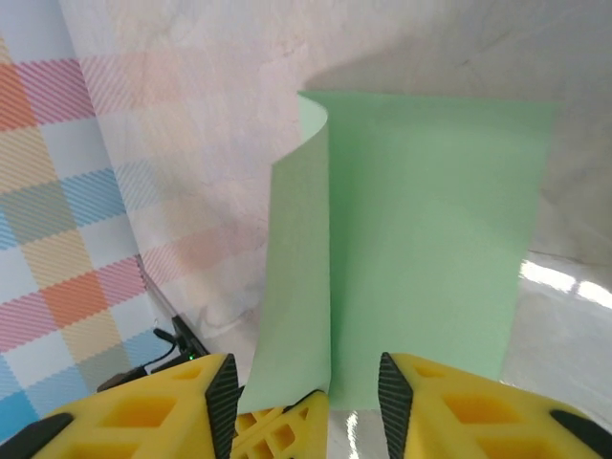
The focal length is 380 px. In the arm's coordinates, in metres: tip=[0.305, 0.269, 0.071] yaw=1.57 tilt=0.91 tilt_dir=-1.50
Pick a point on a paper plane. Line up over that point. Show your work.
Paper plane: at (430, 229)
Where the gripper would land: (453, 276)
Gap right in the image ≈ -0.012 m
Gap up in the image ≈ 0.014 m
Image right, in the arm's axes = (cos(yaw), sin(yaw)) = (cos(1.57), sin(1.57)) = (0.001, 1.000)
Image up, in the arm's axes = (-sin(yaw), cos(yaw)) = (-1.000, 0.001)
Move = gap right × image right + gap up × image up = -0.012 × (0.001, 1.000) + 0.014 × (-1.000, 0.001) = (-0.014, -0.012) m
Goal = tip + move = (0.305, 0.269) + (-0.014, -0.012) = (0.291, 0.257) m
Length of the move = √((-0.014)² + (-0.012)²) = 0.018 m
Lined up before moving (within 0.02 m)? 0.018 < 0.02, so yes
